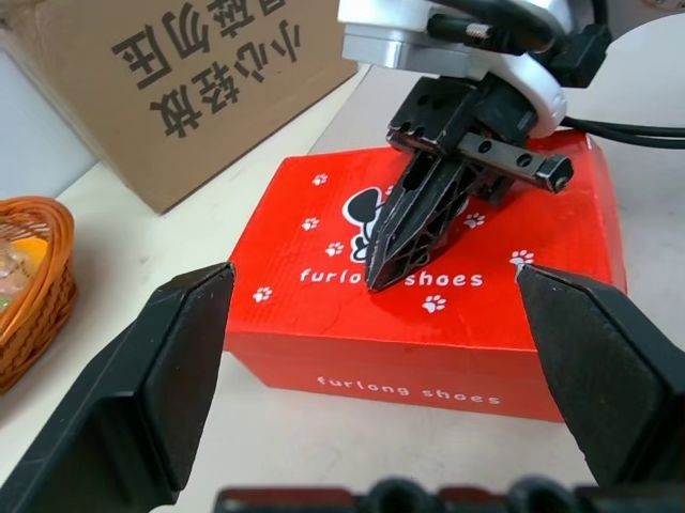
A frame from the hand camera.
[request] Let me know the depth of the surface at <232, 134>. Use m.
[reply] It's about 0.487 m away.
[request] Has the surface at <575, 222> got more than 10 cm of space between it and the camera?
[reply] Yep.
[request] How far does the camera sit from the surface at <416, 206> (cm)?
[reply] The camera is 19.0 cm from the surface at <416, 206>.
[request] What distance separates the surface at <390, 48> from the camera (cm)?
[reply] 14.9 cm, roughly.
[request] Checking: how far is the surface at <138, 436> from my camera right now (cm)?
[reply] About 6.2 cm.
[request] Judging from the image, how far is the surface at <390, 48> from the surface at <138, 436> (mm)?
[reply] That's roughly 142 mm.
